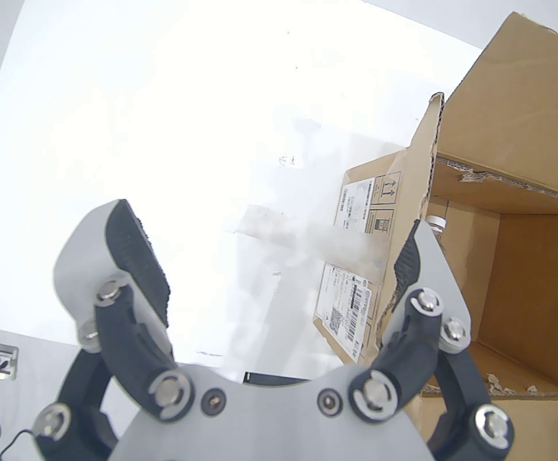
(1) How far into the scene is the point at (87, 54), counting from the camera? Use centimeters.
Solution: 33.6
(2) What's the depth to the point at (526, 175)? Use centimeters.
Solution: 27.4
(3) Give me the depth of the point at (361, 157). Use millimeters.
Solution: 416
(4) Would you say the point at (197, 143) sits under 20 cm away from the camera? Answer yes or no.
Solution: No
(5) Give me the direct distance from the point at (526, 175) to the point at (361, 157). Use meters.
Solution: 0.202
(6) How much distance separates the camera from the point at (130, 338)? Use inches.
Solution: 2.9
